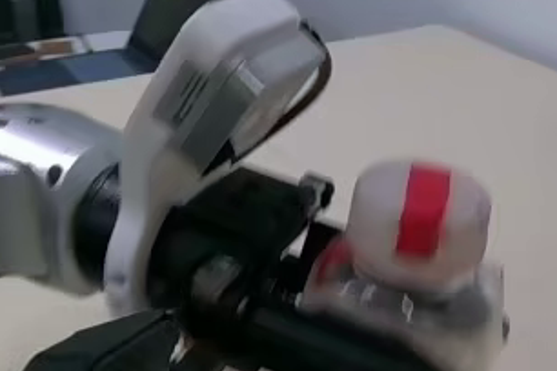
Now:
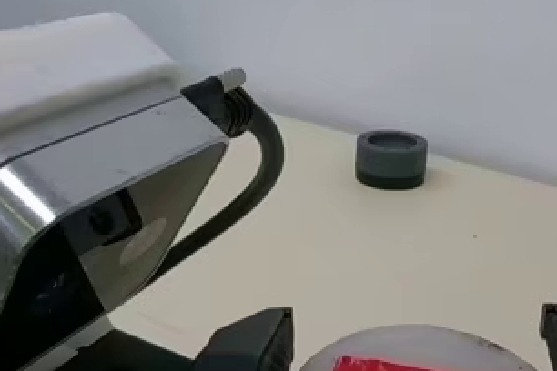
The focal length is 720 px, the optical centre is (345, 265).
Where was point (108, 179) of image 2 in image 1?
moved
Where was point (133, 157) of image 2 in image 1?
moved
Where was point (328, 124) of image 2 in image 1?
out of view
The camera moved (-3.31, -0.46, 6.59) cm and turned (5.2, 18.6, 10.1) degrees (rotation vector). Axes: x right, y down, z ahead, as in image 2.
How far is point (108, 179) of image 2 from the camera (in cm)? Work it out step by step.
In image 1: it moved, so can't triangulate
Depth ≈ 9.6 cm
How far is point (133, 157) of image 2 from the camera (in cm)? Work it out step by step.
In image 1: it moved, so can't triangulate
Depth ≈ 10.1 cm
